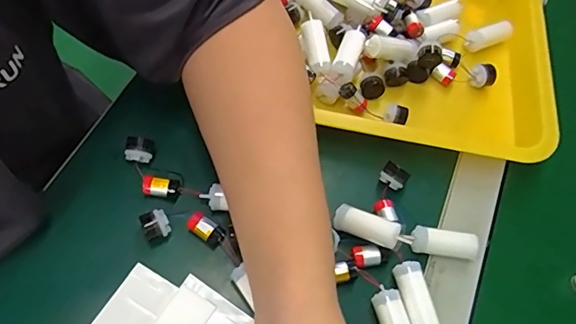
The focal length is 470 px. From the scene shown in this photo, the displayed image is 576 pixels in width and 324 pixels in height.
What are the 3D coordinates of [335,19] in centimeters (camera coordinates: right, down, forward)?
(4.6, -13.9, 45.4)

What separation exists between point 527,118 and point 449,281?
6.41 inches

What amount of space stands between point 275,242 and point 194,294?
97mm

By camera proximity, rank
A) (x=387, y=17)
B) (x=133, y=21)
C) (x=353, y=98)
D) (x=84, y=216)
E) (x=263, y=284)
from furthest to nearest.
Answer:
(x=387, y=17) > (x=353, y=98) > (x=84, y=216) > (x=133, y=21) > (x=263, y=284)

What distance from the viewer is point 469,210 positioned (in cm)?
42.5

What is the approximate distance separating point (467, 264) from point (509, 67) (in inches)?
8.17

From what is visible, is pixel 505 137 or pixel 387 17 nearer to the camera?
pixel 505 137

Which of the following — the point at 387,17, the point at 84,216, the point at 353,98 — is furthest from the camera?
the point at 387,17

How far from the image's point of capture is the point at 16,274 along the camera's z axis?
33.0 centimetres

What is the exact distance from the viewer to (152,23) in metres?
0.309

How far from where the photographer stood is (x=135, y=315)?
331 millimetres

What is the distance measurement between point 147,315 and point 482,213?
0.984 feet

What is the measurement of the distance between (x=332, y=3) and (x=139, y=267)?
30.0 centimetres

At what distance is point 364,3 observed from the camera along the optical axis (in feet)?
1.478

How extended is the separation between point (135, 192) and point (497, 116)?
1.075 ft

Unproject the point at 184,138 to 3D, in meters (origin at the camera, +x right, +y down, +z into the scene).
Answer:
(-0.086, -0.019, 0.384)

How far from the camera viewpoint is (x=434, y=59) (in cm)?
42.3

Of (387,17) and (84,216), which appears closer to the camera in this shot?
(84,216)

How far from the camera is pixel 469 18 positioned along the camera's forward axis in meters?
0.520

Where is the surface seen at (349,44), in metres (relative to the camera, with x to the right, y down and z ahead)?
(0.058, -0.111, 0.439)

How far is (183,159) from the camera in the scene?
1.252 feet

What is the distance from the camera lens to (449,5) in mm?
473

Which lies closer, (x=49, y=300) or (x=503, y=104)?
(x=49, y=300)
